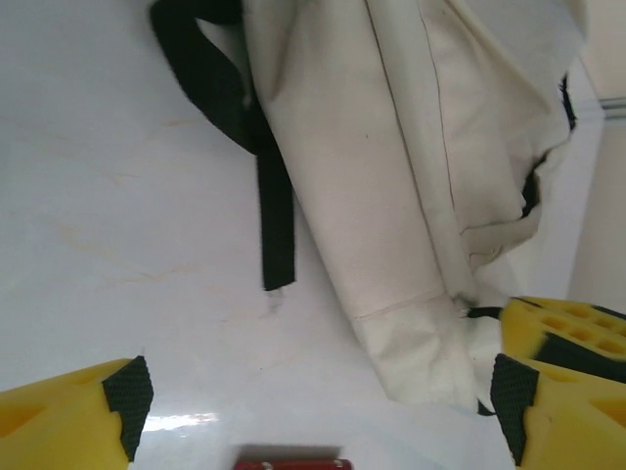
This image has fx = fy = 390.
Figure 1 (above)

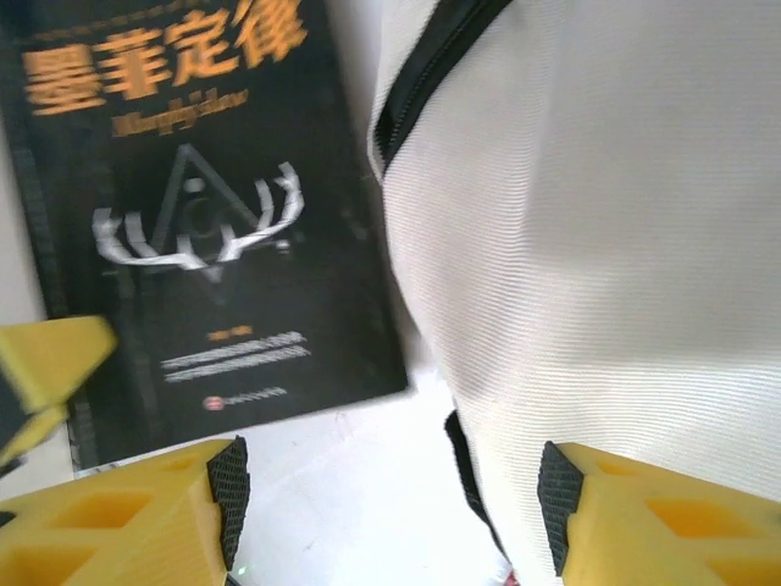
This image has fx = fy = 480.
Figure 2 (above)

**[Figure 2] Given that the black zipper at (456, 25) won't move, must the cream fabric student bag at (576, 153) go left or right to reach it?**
left

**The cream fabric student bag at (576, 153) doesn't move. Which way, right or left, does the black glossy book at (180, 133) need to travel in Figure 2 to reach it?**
right

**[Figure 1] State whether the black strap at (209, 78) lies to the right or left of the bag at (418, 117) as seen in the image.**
left

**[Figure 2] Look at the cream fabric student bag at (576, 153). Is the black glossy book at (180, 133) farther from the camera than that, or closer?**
farther

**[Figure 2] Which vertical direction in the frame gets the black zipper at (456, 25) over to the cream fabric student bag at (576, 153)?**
down

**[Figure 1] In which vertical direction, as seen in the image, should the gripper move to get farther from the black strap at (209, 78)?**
down

